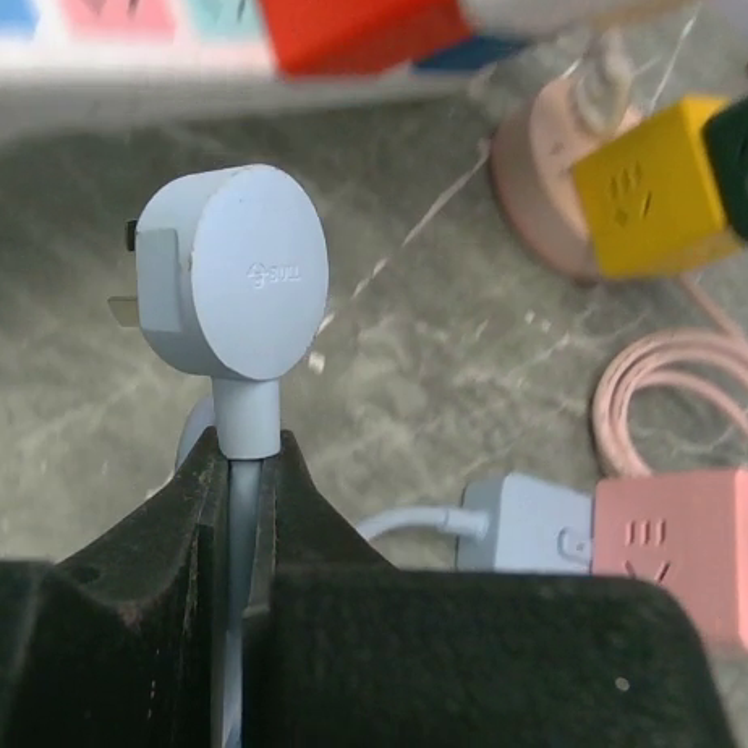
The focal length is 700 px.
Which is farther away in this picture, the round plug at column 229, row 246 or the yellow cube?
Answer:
The yellow cube.
